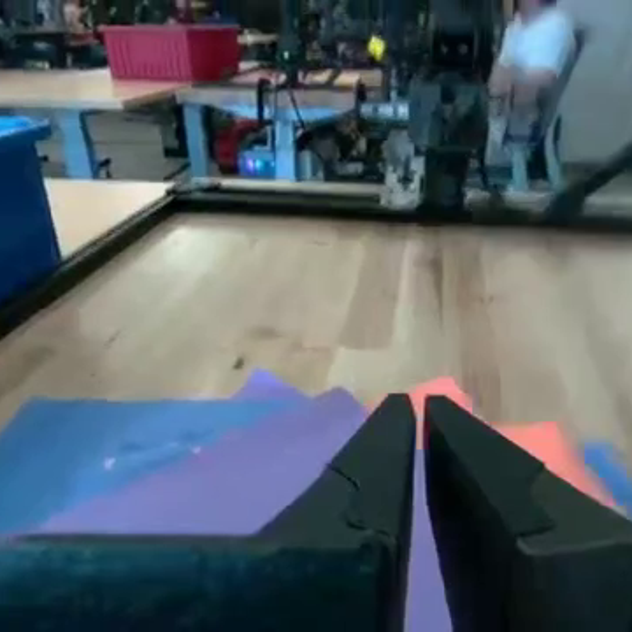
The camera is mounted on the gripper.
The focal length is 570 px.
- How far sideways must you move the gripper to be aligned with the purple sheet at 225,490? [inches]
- left by 3.5 inches
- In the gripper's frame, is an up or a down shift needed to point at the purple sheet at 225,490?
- down
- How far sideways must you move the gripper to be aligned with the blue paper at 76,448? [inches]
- left by 7.4 inches
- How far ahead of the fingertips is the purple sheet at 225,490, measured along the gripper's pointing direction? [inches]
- about 6.6 inches
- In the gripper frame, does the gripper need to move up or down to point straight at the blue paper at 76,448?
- down
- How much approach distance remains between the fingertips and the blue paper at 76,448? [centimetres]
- about 20.1 centimetres
